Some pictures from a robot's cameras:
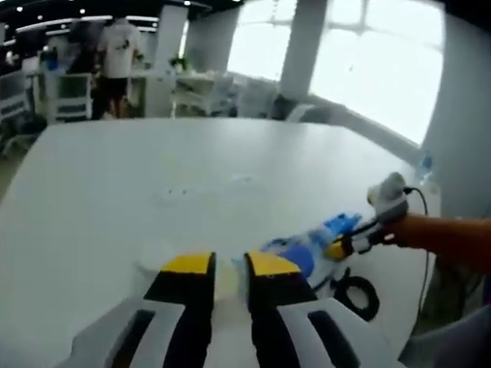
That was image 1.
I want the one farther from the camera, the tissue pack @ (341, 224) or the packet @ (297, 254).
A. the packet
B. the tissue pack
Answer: B
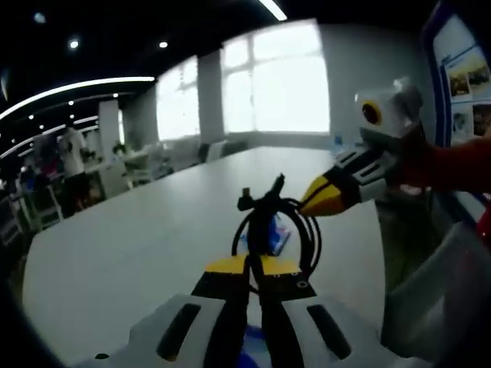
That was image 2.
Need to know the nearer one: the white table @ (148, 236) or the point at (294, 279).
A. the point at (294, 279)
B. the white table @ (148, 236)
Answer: A
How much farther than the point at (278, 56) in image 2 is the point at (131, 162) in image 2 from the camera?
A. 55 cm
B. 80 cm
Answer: B
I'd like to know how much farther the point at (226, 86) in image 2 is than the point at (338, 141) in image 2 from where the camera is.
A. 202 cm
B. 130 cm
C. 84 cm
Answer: B
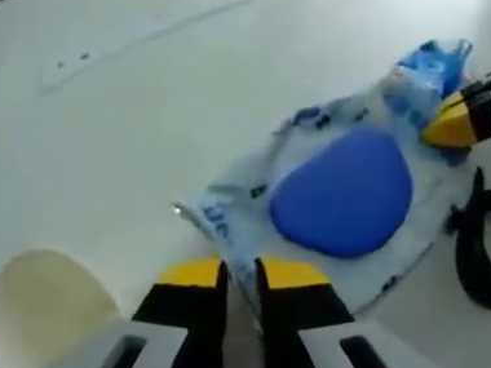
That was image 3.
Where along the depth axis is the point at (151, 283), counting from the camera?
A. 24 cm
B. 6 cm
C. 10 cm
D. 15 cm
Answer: D
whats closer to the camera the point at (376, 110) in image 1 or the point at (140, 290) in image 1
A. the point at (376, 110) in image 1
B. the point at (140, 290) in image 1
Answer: B
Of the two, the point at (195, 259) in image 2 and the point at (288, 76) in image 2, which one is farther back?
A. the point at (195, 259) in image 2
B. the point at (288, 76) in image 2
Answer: B
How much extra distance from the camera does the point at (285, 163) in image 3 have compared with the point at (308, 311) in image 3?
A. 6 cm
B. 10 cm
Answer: B
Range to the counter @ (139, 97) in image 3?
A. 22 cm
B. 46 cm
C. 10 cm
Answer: A
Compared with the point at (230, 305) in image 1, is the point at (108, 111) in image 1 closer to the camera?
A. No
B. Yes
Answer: A
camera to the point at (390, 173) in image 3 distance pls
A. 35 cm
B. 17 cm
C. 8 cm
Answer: B
